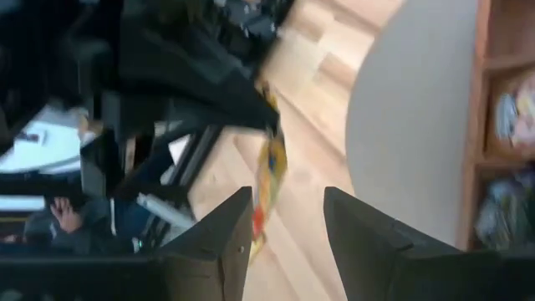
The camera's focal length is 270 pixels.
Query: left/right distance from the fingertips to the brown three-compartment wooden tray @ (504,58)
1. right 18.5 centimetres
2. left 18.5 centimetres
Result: 1. right 18.5 centimetres
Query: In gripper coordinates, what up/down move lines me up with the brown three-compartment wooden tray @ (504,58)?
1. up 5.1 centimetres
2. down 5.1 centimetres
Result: 1. up 5.1 centimetres
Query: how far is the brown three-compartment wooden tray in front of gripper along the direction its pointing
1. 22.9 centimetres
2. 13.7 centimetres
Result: 2. 13.7 centimetres
